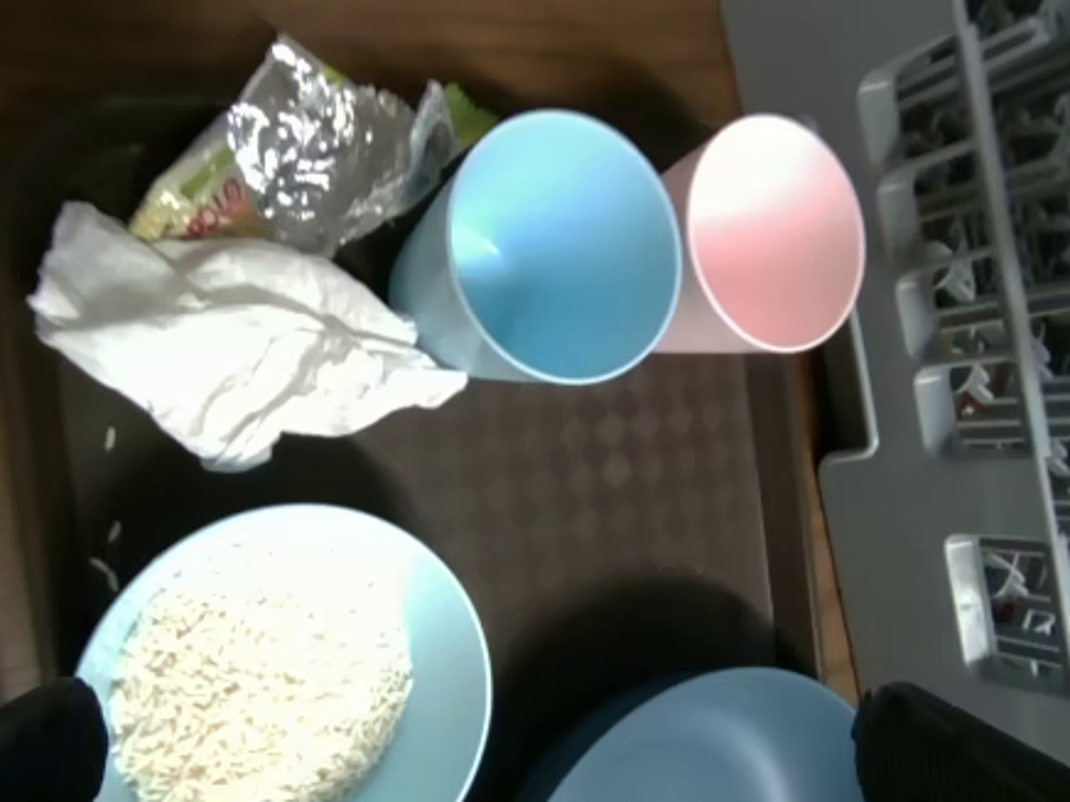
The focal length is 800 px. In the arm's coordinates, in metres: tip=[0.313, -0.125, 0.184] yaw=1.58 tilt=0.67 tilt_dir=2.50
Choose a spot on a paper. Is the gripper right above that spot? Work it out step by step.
Paper: at (239, 332)
Going straight down, the gripper lands at: (249, 579)
Gap right in the image ≈ -0.006 m
Gap up in the image ≈ 0.074 m
Image right, in the arm's axes = (cos(yaw), sin(yaw)) = (cos(1.58), sin(1.58)) = (-0.009, 1.000)
Image up, in the arm's axes = (-sin(yaw), cos(yaw)) = (-1.000, -0.009)
Move = gap right × image right + gap up × image up = -0.006 × (-0.009, 1.000) + 0.074 × (-1.000, -0.009) = (-0.074, -0.007) m
Target = tip + move = (0.313, -0.125) + (-0.074, -0.007) = (0.239, -0.132) m
Distance to move = √((-0.074)² + (-0.007)²) = 0.074 m
Lined up (within 0.02 m)? 0.074 ≥ 0.02, so no
